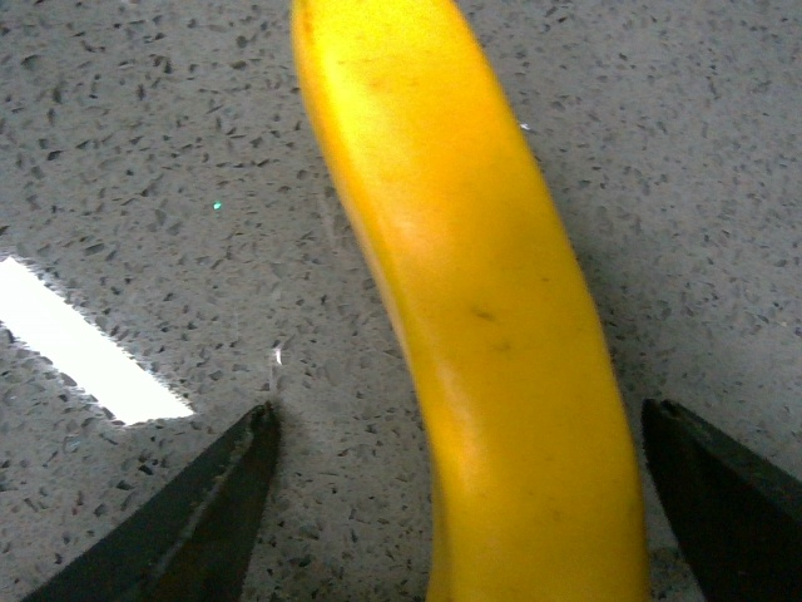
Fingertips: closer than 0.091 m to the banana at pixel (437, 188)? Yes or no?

yes

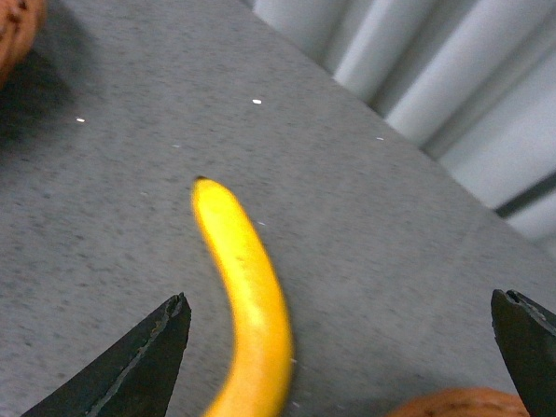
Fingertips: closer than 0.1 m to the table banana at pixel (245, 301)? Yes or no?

no

